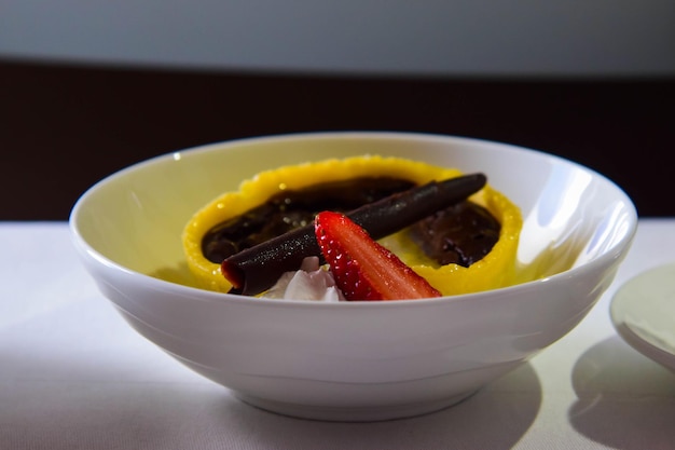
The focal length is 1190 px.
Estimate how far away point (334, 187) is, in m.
0.36
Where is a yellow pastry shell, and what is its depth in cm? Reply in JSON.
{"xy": [399, 243], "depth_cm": 33.8}
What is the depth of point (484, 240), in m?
0.33
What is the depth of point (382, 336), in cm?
25.0
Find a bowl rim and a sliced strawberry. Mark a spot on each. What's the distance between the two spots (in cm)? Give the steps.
Bowl rim: at (357, 303), depth ≈ 24.7 cm
Sliced strawberry: at (366, 263), depth ≈ 27.9 cm
Offset in the image plane ≈ 0.8 cm
Depth offset = 27.9 - 24.7 = 3.2 cm
Total distance = sqrt(offset in the image plane^2 + depth offset^2) = sqrt(0.8^2 + 3.2^2) = 3.3 cm
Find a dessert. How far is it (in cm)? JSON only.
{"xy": [345, 194], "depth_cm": 35.9}
